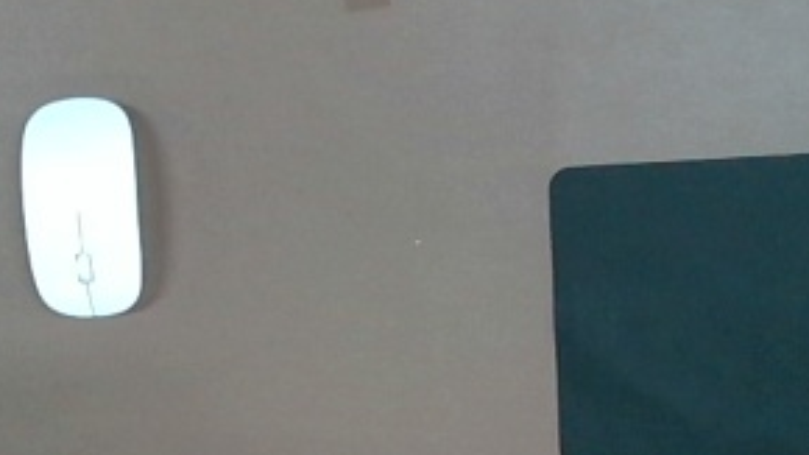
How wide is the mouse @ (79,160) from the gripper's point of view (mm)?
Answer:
59 mm.
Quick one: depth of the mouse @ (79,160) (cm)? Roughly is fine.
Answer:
55 cm.
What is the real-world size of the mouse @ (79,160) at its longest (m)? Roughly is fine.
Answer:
0.11 m.
